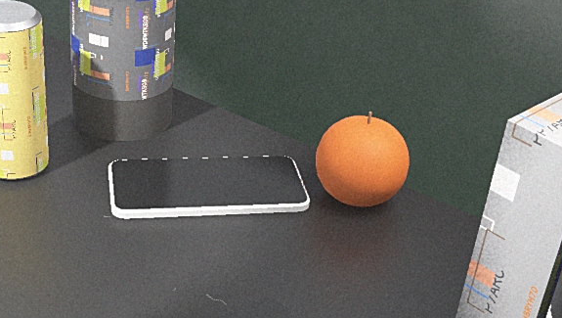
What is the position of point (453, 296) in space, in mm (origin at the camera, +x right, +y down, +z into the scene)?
(126, 100, 643)

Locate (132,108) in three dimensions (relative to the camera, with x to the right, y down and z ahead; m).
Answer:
(-0.127, -0.043, 0.768)

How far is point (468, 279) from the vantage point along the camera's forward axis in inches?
22.33

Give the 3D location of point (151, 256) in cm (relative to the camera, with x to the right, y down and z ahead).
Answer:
(-9.4, 7.1, 65.0)

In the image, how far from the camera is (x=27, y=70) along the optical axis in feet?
2.197

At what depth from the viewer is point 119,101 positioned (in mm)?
762

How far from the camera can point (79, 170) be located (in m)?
0.737

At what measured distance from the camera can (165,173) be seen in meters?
0.731

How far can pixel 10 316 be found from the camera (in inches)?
23.00

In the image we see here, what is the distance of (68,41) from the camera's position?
143.5 cm

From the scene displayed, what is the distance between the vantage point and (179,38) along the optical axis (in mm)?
1297

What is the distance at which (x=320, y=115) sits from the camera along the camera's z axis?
120.5 centimetres
